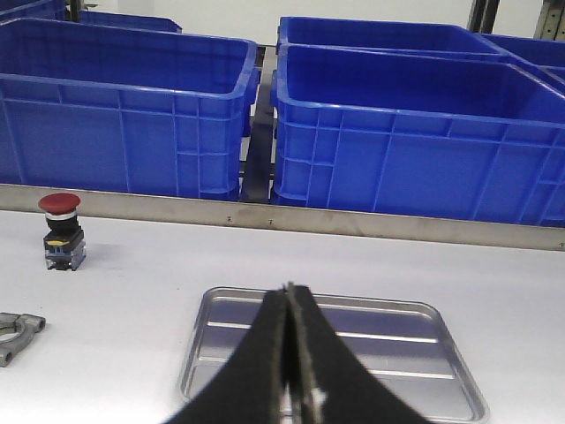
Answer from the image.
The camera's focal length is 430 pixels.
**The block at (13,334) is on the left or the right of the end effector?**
Left.

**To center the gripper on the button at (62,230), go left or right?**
Left.

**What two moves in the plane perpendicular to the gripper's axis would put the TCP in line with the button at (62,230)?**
Left 23.2 cm and down 11.6 cm.

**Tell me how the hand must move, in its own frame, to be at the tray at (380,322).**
Right 9.4 cm, down 19.1 cm and forward 26.3 cm.

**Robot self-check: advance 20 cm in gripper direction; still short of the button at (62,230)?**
Yes.

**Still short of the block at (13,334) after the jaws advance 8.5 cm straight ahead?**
Yes.

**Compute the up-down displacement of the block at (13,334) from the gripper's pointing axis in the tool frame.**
Down 16.6 cm.

